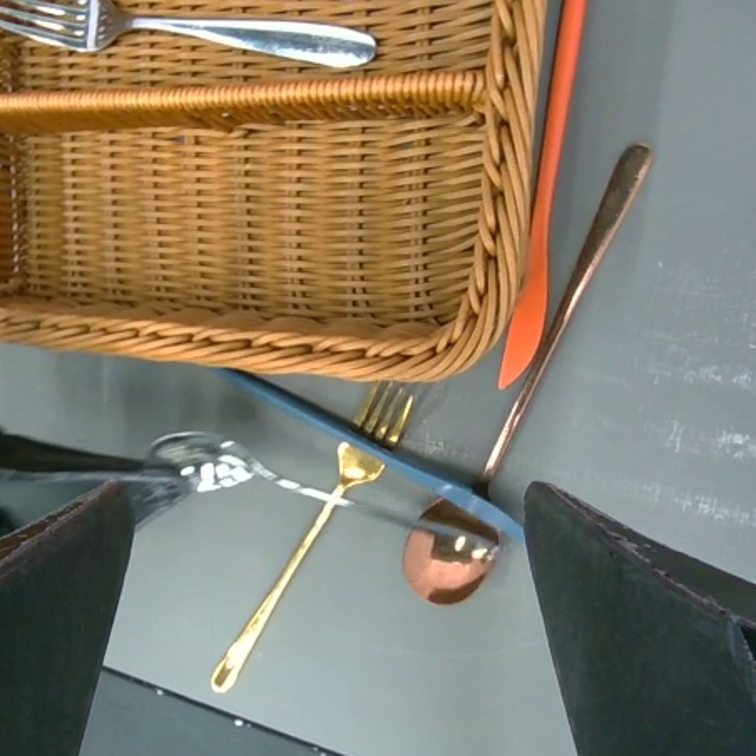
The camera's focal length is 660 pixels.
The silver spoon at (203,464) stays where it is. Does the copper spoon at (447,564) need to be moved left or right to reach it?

left

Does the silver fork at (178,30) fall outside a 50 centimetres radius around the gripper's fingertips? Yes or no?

No

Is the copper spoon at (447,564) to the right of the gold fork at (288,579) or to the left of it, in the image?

right

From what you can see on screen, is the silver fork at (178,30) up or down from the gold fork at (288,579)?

up

